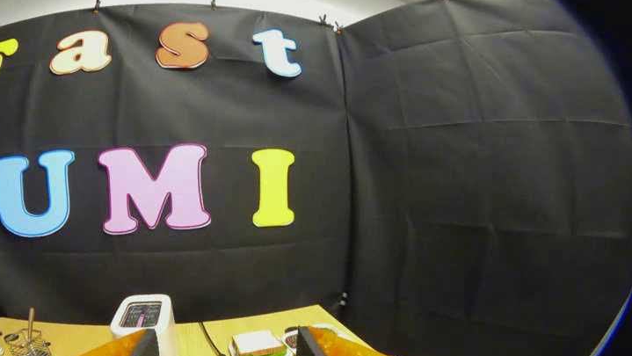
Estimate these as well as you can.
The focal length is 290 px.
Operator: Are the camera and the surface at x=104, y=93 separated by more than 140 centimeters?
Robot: no
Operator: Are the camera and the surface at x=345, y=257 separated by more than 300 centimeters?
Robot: no
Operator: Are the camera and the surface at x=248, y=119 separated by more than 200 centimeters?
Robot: no
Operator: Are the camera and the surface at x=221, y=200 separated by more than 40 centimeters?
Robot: yes
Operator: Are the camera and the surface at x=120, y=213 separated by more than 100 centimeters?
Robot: no
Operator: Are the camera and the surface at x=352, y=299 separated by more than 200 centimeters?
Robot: no
